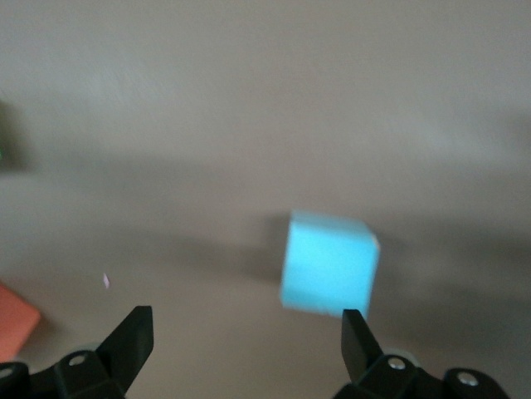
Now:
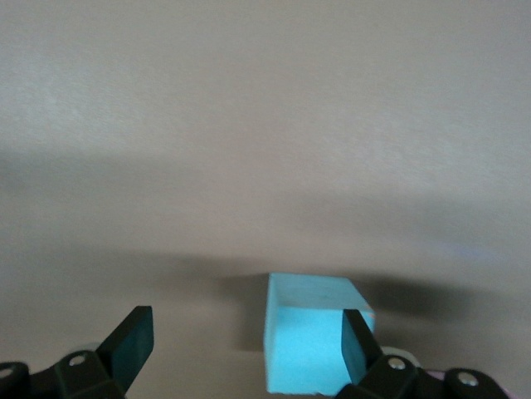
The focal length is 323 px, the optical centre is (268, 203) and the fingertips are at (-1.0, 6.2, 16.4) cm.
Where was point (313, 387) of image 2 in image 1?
[321, 301]
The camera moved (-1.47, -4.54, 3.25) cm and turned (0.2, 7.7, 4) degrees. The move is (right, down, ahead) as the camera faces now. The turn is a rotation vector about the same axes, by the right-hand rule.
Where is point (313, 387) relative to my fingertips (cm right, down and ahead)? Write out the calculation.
Match in image 1: (321, 301)
Lens distortion: small
Without the rotation = (321, 301) rotated by (-0.2, -7.7, -4) degrees = (284, 298)
Disparity in y = 298 - 387 = -89 px
Pixels from centre = 298 - 203 = 95 px
Depth = (focal length * move down - pixels from centre * move ahead) / disparity = (323 * (-4.54) - 95 * 3.25) / (-89) = (-1466.42 - 308.75) / (-89) = -1775.17 / (-89) = 19.9 cm
Right of the camera: about 2.8 cm
Down from the camera: about 11.5 cm
Offset = (right, down, depth) - fingertips = (2.8, 11.5, 19.9) - (-1.0, 6.2, 16.4) = (3.8, 5.3, 3.5) cm
If I closed now, would that point be between the fingertips? no
